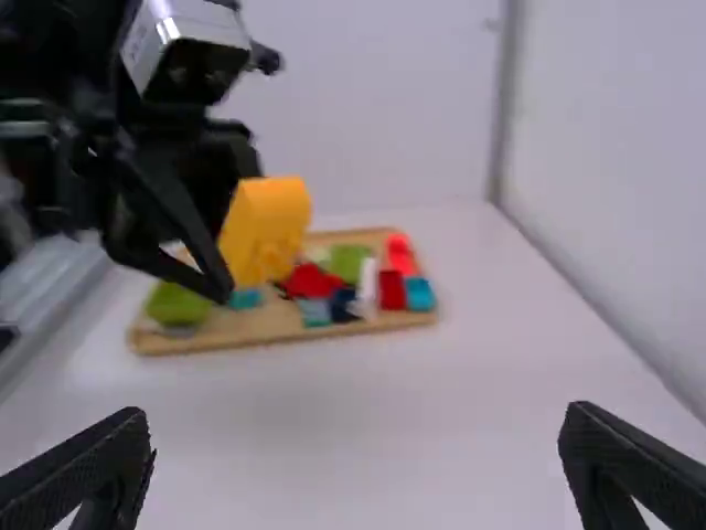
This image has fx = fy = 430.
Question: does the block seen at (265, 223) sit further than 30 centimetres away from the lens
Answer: no

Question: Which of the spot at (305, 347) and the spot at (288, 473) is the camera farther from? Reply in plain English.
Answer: the spot at (305, 347)

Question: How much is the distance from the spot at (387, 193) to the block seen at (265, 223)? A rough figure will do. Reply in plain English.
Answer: About 68 centimetres, straight-line.

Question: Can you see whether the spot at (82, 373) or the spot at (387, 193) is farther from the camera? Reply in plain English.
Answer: The more distant is the spot at (387, 193).

